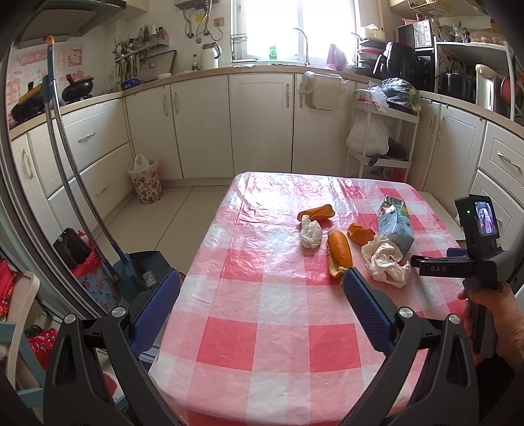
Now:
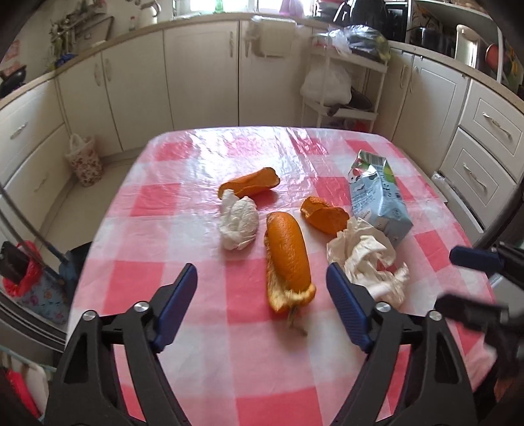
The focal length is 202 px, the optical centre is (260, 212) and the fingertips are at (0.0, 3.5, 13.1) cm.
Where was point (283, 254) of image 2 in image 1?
[338, 249]
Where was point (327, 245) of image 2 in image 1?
[361, 247]
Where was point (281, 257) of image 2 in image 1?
[337, 251]
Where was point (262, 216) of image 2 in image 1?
[324, 233]
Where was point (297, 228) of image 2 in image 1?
[345, 238]
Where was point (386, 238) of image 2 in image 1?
[396, 246]
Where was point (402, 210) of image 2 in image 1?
[407, 231]
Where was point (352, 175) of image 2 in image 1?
[380, 212]
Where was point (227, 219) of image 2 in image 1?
[305, 231]
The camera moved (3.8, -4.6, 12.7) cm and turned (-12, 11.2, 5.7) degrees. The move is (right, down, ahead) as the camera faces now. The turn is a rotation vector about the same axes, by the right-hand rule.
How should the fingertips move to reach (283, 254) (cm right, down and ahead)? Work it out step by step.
In image 1: (338, 249)
Lens distortion: small
With the camera's turn undone = (338, 249) rotated by (12, -11.2, -5.7) degrees = (296, 200)
Parallax in y = 200 - 254 = -54 px
Pixels from centre = 200 - 212 = -12 px
Depth = (focal length * move down - pixels from centre * move ahead) / parallax = (202 * (-4.6) - (-12) * 12.7) / (-54) = (-929.2 - (-152.4)) / (-54) = -776.8 / (-54) = 14.4 cm
Right of the camera = (x - centre x) * depth / focal length = (283 - 260) * 14.4 / 202 = 1.6 cm
Down from the camera = (y - centre y) * depth / focal length = (254 - 212) * 14.4 / 202 = 3.0 cm
From the fingertips = (right, down, depth) - fingertips = (1.6, 3.0, 14.4) - (0.0, 3.5, 13.1) = (1.6, -0.5, 1.3) cm
Would the fingertips close on that exact spot? maybe
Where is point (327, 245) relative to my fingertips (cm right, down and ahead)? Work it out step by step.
In image 1: (361, 247)
Lens distortion: noticeable, but triangulation still works here
With the camera's turn undone = (361, 247) rotated by (12, -11.2, -5.7) degrees = (315, 196)
Parallax in y = 196 - 245 = -49 px
Pixels from centre = 196 - 212 = -16 px
Depth = (focal length * move down - pixels from centre * move ahead) / parallax = (202 * (-4.6) - (-16) * 12.7) / (-49) = (-929.2 - (-203.2)) / (-49) = -726 / (-49) = 14.8 cm
Right of the camera ≈ 5.2 cm
Down from the camera ≈ 2.5 cm
From the fingertips = (right, down, depth) - fingertips = (5.2, 2.5, 14.8) - (0.0, 3.5, 13.1) = (5.2, -1.0, 1.7) cm
Would the fingertips close on that exact spot? no
